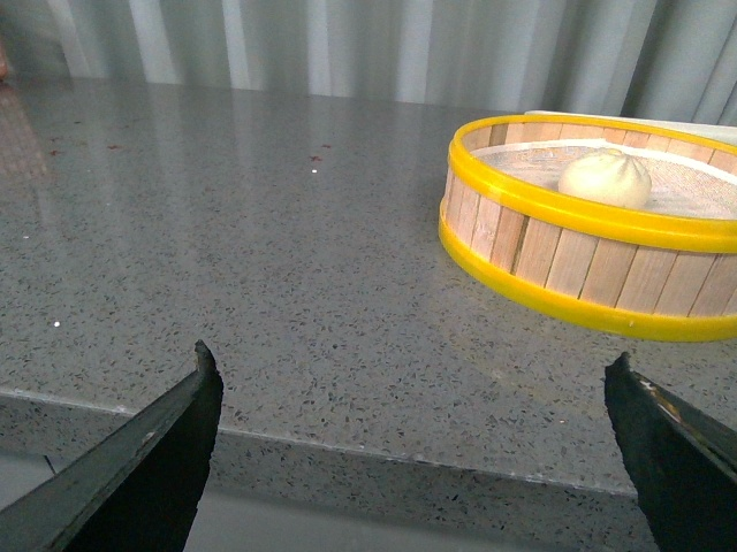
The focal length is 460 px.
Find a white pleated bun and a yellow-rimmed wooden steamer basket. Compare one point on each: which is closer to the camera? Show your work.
White pleated bun: pixel (606, 176), depth ≈ 29.5 cm
Yellow-rimmed wooden steamer basket: pixel (576, 259), depth ≈ 23.1 cm
Comparison: 23.1 < 29.5
Closer to the camera: yellow-rimmed wooden steamer basket
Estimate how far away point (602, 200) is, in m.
0.296
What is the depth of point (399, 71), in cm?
73.3
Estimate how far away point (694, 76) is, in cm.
67.0
